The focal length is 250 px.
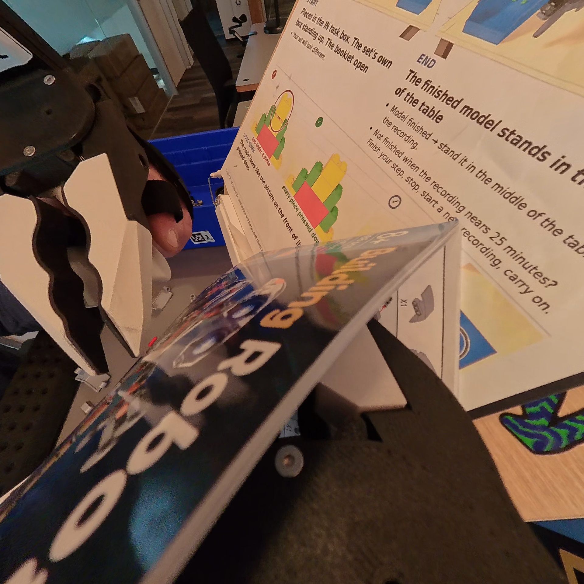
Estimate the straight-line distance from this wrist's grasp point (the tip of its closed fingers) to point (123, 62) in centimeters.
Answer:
413.1

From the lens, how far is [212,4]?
4.44 meters

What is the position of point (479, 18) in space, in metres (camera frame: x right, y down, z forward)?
(0.076, -0.111, 0.100)

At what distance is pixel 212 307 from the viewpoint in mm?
97

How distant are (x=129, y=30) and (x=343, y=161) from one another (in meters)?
4.48

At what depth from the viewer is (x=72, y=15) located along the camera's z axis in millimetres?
2185

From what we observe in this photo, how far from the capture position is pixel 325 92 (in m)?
0.16

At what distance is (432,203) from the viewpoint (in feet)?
0.35

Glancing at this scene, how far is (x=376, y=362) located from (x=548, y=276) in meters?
0.06

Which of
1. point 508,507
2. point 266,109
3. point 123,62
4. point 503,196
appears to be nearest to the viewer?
point 508,507

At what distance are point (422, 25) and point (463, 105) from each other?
0.05 m

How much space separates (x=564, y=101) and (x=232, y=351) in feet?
0.42

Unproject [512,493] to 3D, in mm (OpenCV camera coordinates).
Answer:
(77, 70, 85)

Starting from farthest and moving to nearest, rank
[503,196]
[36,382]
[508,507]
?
[36,382], [503,196], [508,507]

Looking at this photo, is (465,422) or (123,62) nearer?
(465,422)

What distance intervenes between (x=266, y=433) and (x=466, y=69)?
15.2 cm

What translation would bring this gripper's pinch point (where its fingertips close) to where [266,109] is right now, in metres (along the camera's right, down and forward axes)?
(-0.023, -0.146, 0.063)

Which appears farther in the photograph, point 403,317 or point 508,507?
point 403,317

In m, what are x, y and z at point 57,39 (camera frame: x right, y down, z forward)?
(-1.955, -2.104, 2.046)

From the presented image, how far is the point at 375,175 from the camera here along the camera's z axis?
0.424ft

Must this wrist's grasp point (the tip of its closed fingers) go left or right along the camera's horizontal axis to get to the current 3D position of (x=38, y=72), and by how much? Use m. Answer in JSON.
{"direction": "left", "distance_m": 0.135}

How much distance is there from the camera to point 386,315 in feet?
0.39

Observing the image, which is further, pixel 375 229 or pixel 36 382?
pixel 36 382

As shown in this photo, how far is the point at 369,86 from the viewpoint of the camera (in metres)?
0.14

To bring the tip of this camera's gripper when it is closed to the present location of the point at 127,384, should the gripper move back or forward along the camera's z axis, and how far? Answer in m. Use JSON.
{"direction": "back", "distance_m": 0.083}

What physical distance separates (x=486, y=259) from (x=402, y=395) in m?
0.06

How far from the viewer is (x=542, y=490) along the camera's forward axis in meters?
0.08
